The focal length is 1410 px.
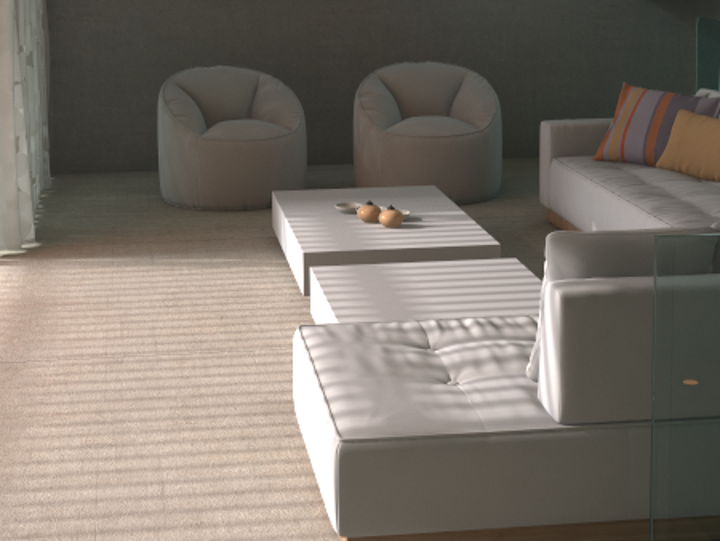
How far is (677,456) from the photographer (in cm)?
348

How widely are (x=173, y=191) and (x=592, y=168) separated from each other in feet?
8.41

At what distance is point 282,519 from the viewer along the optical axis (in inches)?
166

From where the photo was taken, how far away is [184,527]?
415 cm

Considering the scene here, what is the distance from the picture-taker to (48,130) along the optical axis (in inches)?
376

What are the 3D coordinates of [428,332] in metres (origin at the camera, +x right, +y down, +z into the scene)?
(0.22, 0.19, 4.62)

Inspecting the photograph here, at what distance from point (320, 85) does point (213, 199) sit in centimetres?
176

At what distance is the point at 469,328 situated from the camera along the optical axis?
4635mm

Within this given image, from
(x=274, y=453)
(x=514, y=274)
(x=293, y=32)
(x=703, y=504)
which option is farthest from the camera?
(x=293, y=32)

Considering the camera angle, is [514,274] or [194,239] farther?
[194,239]

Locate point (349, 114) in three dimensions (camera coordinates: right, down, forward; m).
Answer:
(-0.07, -1.09, 9.85)

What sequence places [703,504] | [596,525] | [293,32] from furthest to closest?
[293,32] > [596,525] > [703,504]

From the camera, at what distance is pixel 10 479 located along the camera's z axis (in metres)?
4.48

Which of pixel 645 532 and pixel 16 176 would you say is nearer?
pixel 645 532

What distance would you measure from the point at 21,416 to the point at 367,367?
1.45 meters

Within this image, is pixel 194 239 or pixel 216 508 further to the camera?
pixel 194 239

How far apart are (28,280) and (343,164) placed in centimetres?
352

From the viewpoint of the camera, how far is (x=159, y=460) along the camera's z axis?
15.2 feet

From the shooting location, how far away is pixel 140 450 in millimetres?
4718

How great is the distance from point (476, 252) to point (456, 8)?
377 cm

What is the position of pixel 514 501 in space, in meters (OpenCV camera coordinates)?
(0.41, 0.61, 3.88)

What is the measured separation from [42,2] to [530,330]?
5628mm

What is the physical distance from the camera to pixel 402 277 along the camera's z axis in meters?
5.88
